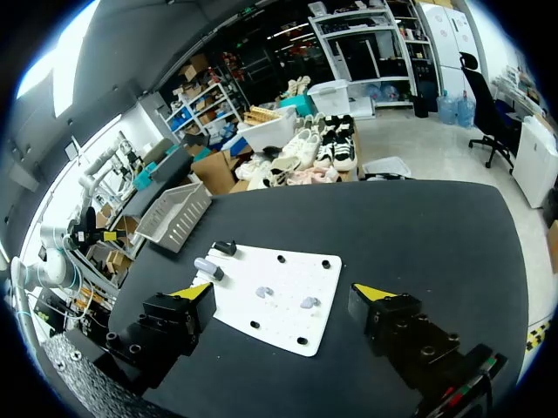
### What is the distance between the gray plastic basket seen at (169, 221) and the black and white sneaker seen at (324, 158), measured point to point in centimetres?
76.6 cm.

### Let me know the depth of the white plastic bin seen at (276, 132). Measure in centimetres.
114.7 cm.

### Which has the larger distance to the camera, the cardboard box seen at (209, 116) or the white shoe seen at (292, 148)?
The cardboard box.

